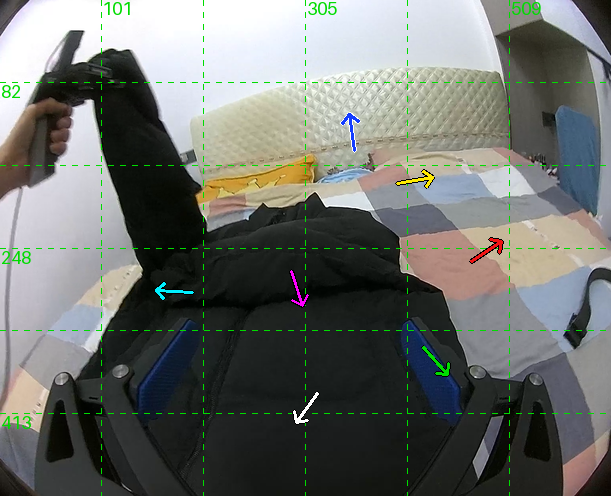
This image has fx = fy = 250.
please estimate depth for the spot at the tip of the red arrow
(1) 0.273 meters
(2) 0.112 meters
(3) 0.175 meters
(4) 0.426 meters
(4)
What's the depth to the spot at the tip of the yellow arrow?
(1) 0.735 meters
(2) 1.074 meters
(1)
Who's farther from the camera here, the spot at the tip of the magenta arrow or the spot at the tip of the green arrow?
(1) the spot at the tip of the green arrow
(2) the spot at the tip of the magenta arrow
(2)
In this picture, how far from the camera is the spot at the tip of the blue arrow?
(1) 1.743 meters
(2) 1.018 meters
(2)
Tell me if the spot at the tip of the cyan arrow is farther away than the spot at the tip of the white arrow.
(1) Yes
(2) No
(1)
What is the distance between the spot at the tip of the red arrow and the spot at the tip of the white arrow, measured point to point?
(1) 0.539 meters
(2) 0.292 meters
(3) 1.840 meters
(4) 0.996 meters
(1)
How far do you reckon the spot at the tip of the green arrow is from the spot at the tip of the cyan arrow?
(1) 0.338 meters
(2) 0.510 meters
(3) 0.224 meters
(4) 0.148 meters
(2)
